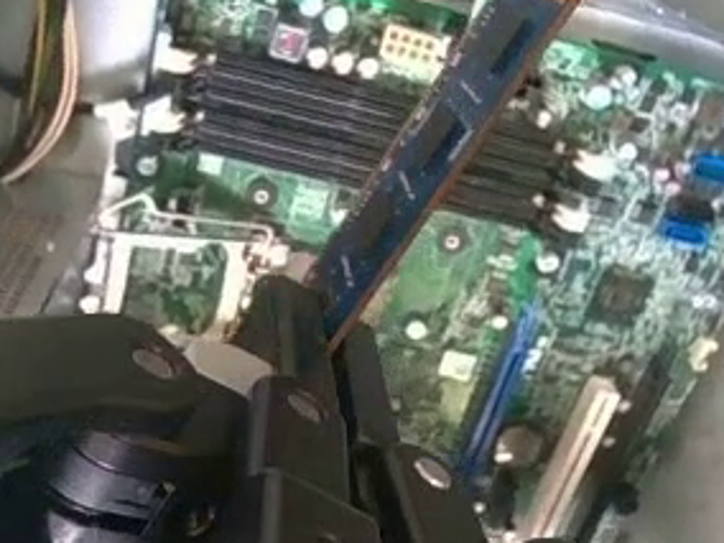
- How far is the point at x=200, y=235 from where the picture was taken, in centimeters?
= 37.0
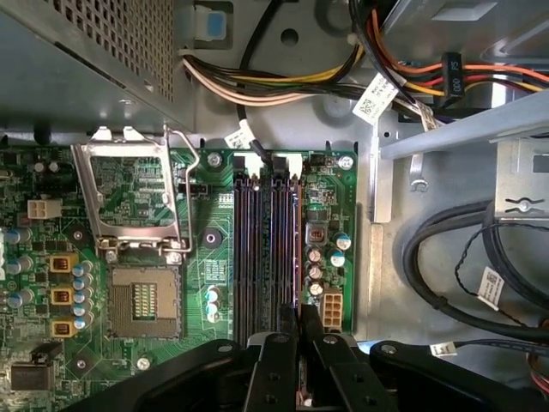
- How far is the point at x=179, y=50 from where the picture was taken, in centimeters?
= 16.2
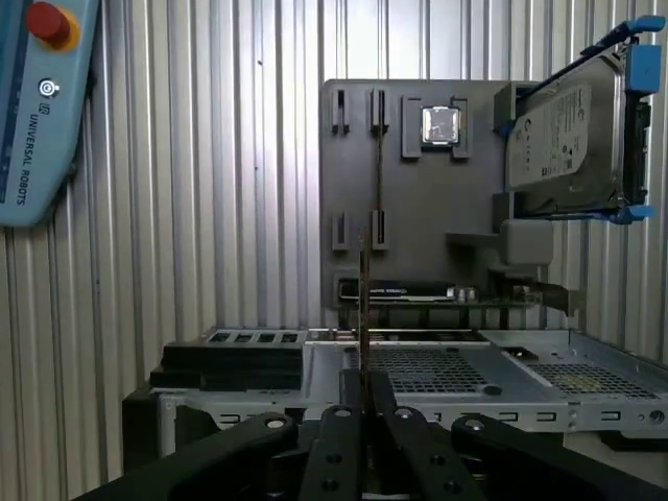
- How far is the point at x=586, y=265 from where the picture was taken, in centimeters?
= 40.2
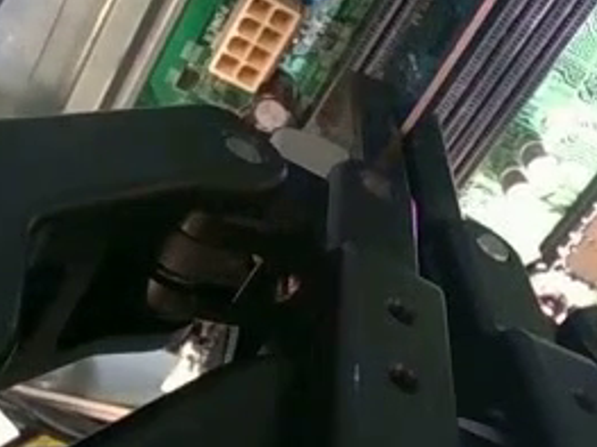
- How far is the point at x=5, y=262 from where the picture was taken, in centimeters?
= 7.7
